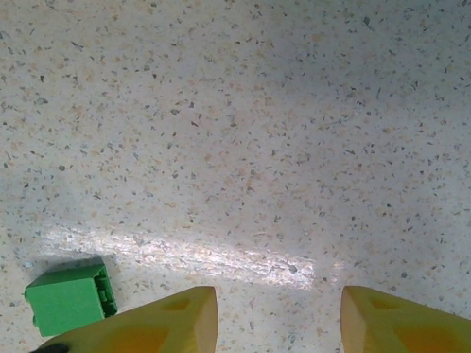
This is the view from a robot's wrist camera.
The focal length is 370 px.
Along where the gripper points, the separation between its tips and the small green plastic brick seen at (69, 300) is 8.0 centimeters.
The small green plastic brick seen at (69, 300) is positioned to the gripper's left.
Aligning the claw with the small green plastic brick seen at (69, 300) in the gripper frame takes 11.4 centimeters to the left and 8.2 centimeters down.
